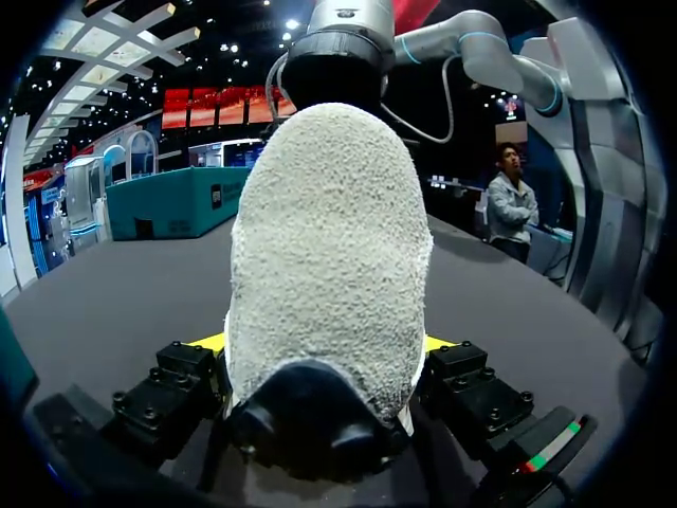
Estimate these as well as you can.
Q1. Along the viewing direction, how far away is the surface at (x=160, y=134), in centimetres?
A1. roughly 377.6 centimetres

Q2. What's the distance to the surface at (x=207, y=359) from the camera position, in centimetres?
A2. roughly 7.1 centimetres

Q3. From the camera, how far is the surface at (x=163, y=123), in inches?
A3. roughly 145.4 inches

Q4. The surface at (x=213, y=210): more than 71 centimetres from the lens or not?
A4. nope

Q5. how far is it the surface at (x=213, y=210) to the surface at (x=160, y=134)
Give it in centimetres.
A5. roughly 585.3 centimetres

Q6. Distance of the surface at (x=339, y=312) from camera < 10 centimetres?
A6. yep

